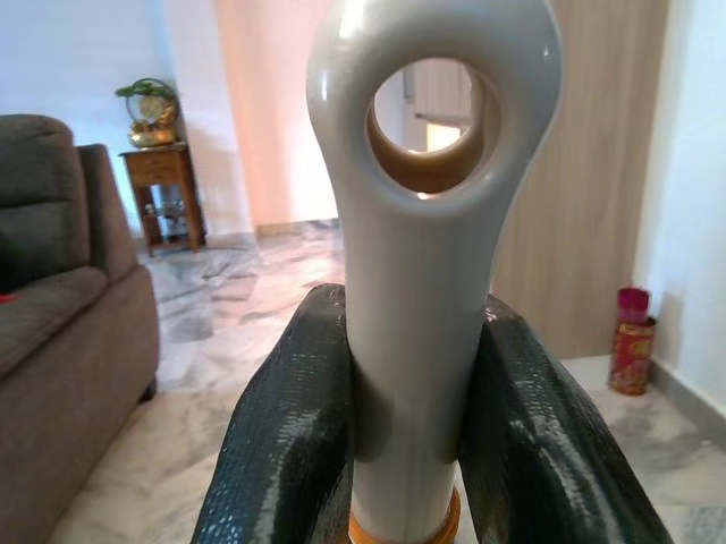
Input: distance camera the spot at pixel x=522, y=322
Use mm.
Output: 83 mm from the camera.
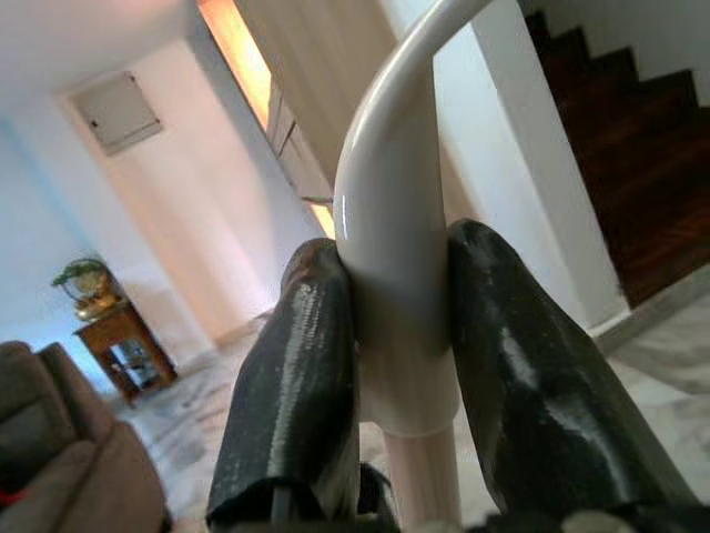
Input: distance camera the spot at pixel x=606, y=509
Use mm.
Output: 80 mm from the camera.
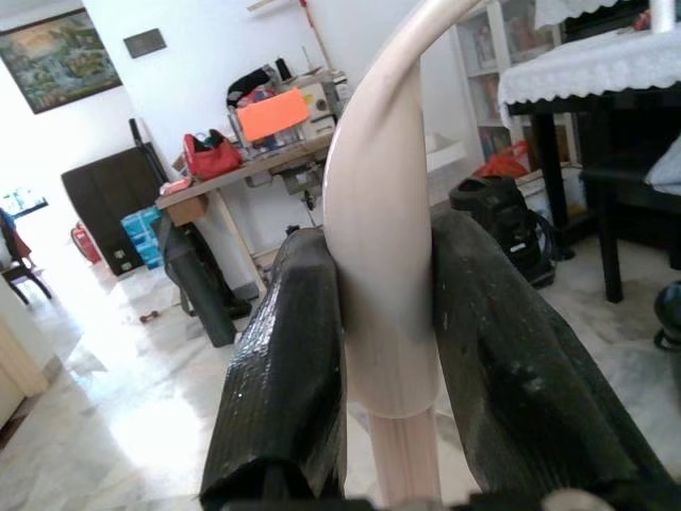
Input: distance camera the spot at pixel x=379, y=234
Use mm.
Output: 77 mm from the camera.
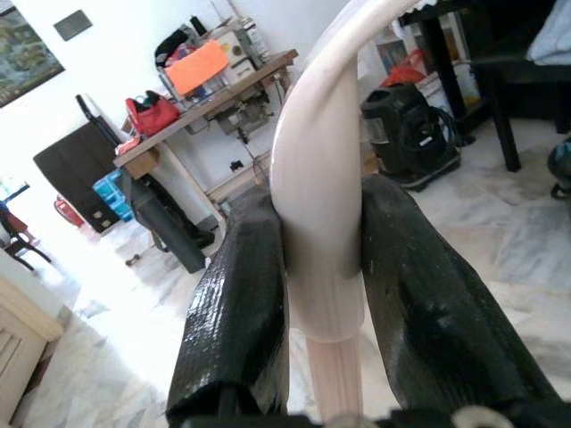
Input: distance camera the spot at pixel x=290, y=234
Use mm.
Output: 84 mm from the camera.
